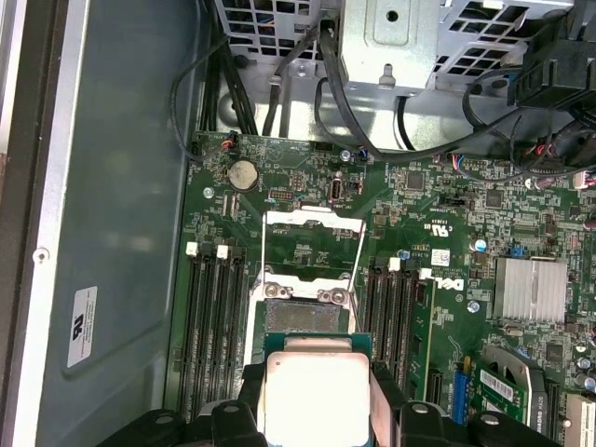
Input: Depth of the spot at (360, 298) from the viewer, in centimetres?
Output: About 25.9 centimetres
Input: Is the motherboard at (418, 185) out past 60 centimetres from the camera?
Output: Nope
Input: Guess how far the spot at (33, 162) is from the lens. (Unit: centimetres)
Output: About 11.1 centimetres
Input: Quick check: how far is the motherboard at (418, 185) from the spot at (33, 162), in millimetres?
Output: About 228 millimetres
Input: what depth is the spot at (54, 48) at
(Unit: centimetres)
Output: About 11.3 centimetres
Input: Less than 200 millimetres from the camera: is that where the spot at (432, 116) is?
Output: Nope
